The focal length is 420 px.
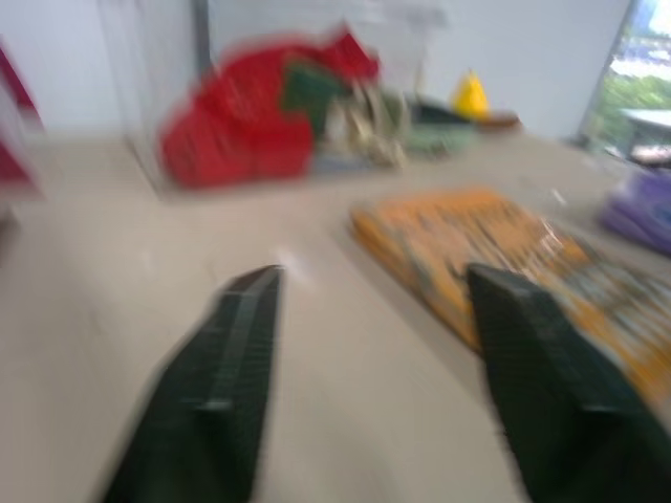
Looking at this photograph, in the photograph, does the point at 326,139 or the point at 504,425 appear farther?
the point at 326,139

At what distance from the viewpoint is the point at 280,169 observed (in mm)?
423

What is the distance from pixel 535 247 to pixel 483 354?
0.25m

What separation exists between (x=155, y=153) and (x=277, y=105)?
12.3 centimetres

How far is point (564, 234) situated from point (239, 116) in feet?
0.98

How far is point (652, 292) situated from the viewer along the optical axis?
0.27m

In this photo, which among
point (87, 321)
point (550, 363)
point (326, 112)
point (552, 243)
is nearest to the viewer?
point (550, 363)

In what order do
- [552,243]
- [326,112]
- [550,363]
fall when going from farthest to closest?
[326,112] > [552,243] > [550,363]

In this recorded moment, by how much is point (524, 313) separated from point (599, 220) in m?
0.44

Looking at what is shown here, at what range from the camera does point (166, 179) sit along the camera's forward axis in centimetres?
39.3

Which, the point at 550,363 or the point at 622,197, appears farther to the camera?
the point at 622,197

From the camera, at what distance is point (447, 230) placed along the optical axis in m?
0.32

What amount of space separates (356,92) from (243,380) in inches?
16.65

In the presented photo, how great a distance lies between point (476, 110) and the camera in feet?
2.51

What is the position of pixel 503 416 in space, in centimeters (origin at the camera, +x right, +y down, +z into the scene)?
(3.2, 3.2, 7.9)

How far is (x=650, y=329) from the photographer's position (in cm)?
23.5

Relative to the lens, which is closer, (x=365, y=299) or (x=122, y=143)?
(x=365, y=299)

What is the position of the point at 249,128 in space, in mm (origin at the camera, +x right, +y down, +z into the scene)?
(-80, -116, 386)

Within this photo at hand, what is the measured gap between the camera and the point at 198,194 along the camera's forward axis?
1.278 feet

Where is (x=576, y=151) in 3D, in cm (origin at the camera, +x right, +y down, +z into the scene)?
(42.6, -18.0, 72.6)

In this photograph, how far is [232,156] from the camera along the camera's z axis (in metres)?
0.39

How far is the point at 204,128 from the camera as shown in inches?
14.50

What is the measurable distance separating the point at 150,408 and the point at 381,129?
1.515 feet
